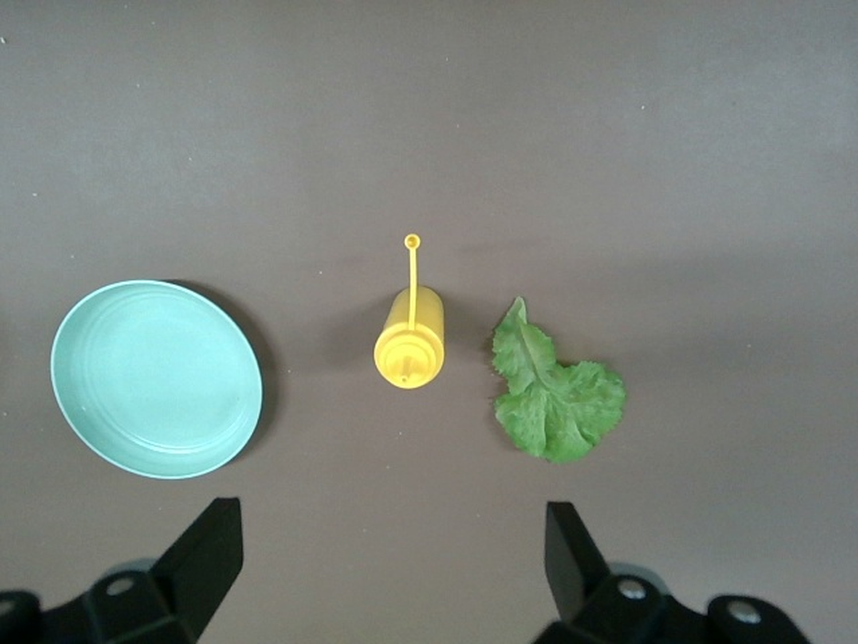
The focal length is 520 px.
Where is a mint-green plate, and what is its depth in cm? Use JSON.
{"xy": [156, 376], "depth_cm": 50.1}
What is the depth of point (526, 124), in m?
0.444
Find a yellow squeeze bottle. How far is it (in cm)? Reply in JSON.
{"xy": [409, 348], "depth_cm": 33.9}
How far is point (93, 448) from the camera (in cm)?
50.0
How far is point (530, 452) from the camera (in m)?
0.498
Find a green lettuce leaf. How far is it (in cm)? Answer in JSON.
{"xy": [558, 409], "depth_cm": 49.8}
